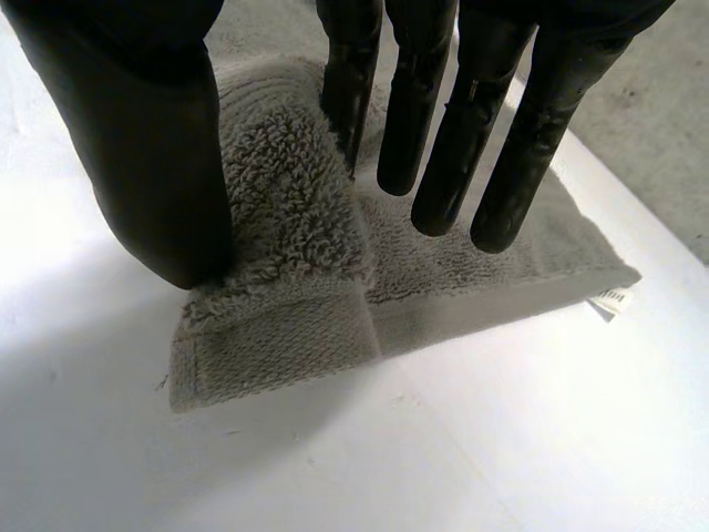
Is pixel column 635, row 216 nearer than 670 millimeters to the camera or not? yes
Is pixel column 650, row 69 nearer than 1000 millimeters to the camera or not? yes
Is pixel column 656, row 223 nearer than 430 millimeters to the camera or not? no
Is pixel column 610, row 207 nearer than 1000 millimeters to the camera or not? yes
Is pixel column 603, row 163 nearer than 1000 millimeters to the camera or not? yes
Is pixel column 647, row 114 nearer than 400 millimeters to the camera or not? no
